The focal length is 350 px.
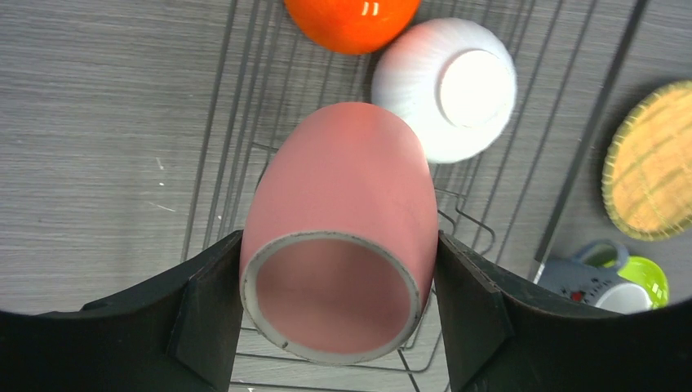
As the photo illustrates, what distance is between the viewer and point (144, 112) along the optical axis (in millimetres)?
285

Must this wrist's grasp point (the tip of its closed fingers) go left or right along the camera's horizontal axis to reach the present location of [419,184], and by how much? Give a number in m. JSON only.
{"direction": "right", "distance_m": 0.030}

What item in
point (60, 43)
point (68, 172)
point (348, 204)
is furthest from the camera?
point (68, 172)

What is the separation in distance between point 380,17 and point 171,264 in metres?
0.271

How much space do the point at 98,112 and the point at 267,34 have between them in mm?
148

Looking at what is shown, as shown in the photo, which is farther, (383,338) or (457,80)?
(457,80)

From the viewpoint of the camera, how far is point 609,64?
14.37 inches

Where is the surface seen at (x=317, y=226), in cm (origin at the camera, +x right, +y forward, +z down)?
(-0.8, 9.9, 0.8)

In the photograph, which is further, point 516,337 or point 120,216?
point 120,216

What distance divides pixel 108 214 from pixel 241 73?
0.165m

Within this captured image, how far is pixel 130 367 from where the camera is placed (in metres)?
0.064

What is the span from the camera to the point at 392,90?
0.861 ft

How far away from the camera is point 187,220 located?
31.3 centimetres

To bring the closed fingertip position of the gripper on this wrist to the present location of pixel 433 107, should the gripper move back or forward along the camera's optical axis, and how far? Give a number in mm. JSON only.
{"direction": "forward", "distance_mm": 100}

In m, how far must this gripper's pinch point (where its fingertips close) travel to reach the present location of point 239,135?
0.193

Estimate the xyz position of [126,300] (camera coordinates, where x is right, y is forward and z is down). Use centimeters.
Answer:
(-4.9, 7.8, 2.3)

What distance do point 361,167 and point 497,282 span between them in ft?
0.179

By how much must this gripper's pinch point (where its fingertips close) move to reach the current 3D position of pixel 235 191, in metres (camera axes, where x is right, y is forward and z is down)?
(-0.096, 0.167, -0.023)

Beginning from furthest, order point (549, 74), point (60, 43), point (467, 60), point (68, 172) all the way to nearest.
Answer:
point (549, 74) > point (68, 172) > point (60, 43) > point (467, 60)

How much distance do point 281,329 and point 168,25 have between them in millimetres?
265

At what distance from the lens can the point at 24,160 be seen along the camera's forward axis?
275mm

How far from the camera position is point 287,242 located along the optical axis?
0.102 metres

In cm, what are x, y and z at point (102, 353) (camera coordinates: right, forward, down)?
(-4.0, 5.7, 2.5)

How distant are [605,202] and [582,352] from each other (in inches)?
16.19

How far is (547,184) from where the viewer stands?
1.265 feet

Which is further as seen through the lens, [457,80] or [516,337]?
[457,80]

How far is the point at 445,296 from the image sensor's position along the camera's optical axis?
0.124 meters
